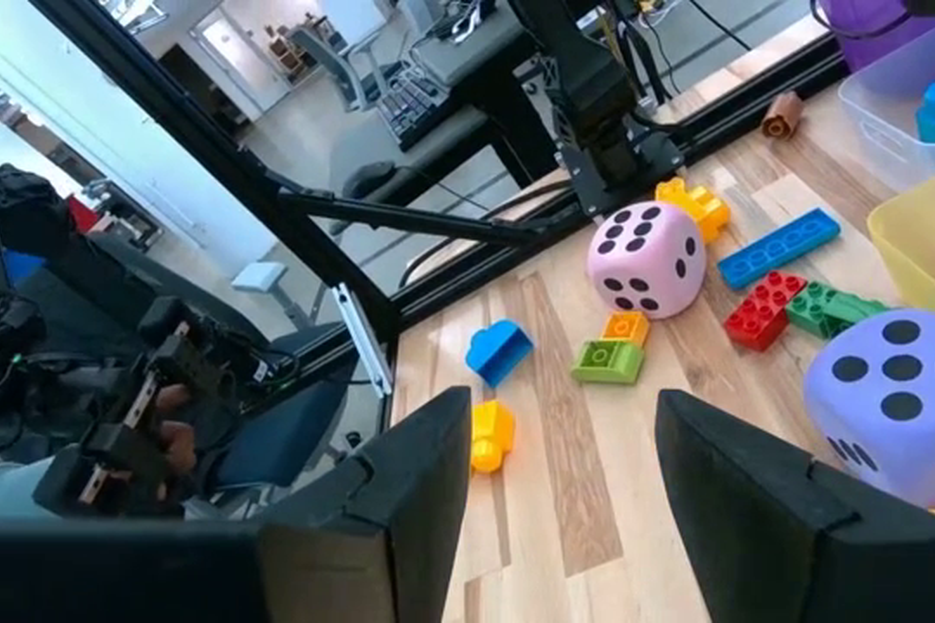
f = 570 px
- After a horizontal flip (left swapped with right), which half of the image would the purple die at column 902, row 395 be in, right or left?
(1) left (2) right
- 1
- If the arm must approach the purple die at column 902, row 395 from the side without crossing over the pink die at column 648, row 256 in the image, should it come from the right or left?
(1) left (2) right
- 2
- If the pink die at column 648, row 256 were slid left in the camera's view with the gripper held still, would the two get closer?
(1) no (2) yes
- 2
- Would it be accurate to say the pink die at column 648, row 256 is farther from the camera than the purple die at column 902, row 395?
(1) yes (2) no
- 1
